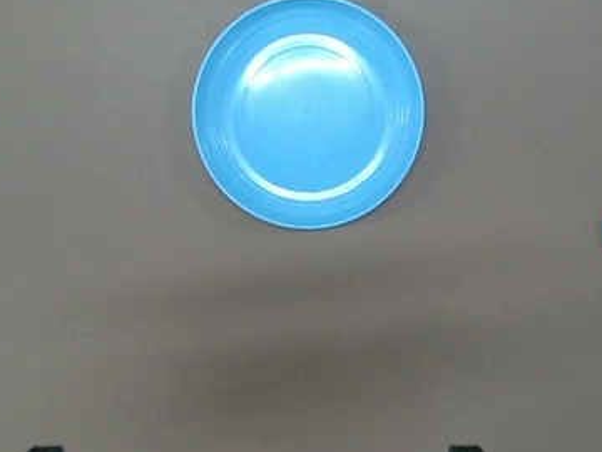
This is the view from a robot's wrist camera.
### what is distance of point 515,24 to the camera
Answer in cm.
Maybe 55.7 cm.

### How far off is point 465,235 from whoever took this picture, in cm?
Around 58.7 cm.

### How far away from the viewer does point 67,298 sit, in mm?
600 mm.

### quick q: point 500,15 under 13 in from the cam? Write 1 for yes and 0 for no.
0

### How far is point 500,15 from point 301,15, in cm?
About 17.3 cm.

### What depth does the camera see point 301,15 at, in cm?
Roughly 54.5 cm.

